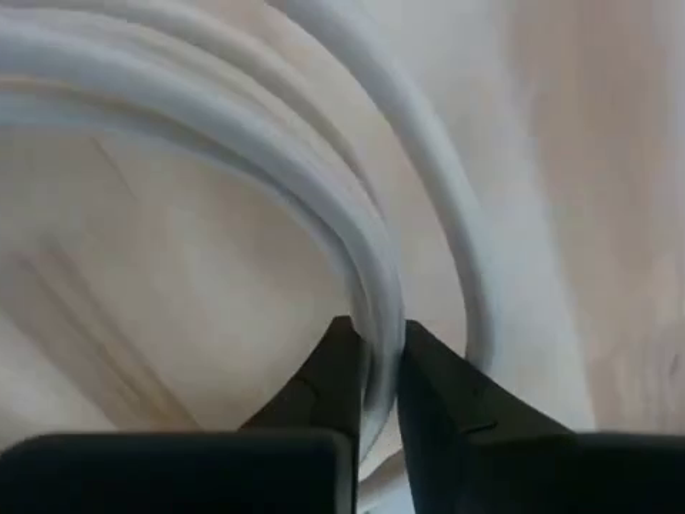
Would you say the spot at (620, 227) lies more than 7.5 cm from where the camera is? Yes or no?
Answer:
yes
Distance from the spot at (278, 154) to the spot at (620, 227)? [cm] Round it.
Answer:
10
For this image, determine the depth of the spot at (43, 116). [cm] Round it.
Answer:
8
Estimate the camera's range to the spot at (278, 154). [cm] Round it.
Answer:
9
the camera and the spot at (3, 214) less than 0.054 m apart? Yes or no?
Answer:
no
